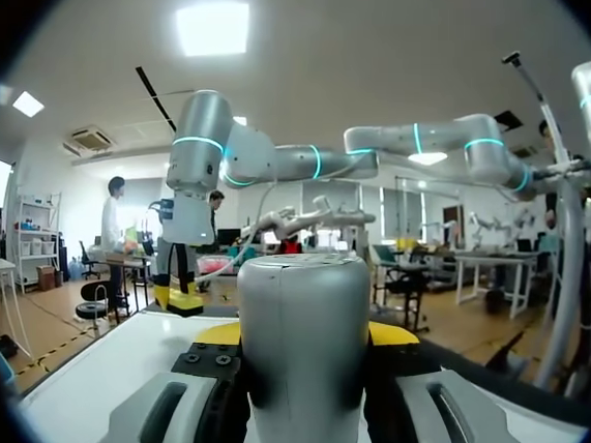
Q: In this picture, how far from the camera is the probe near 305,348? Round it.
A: 0.06 m
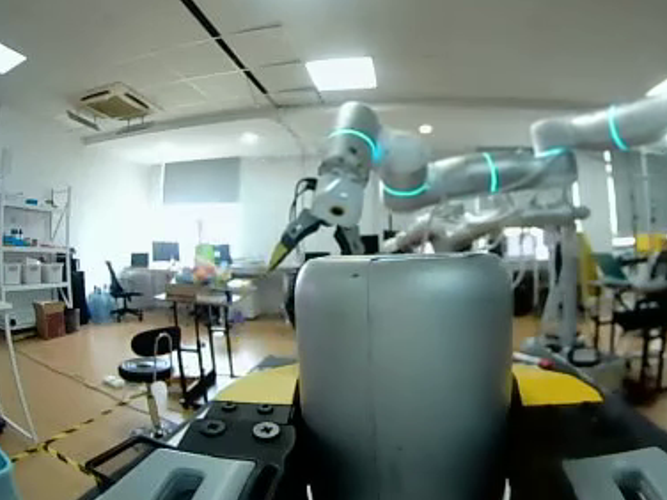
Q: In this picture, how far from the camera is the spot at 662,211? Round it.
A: 3.44 m
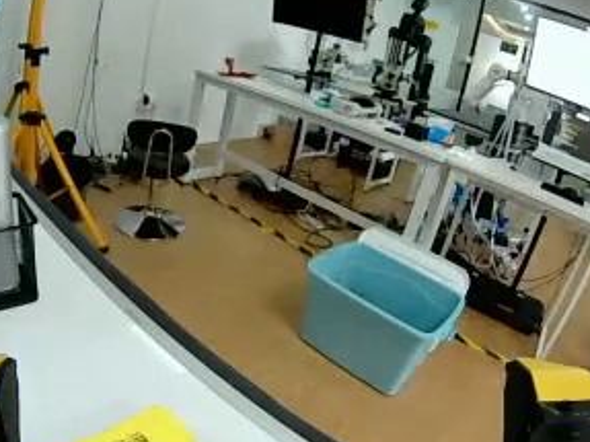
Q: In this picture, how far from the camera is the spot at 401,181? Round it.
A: 4.00 m
